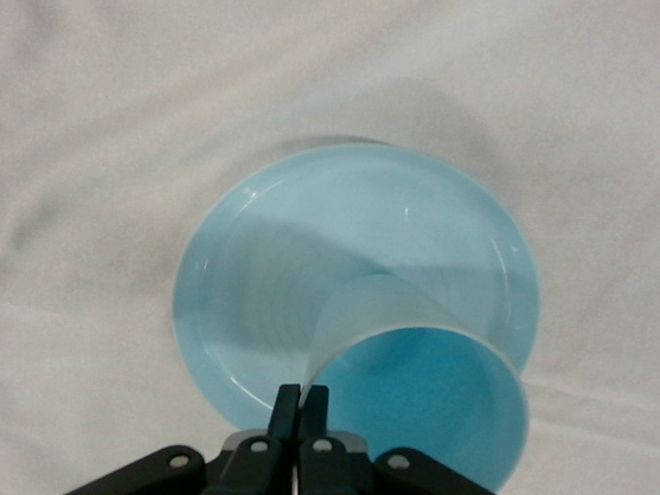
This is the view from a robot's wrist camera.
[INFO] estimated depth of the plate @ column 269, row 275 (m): 0.238
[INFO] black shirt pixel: no black shirt in this image
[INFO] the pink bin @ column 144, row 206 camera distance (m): no pink bin in this image
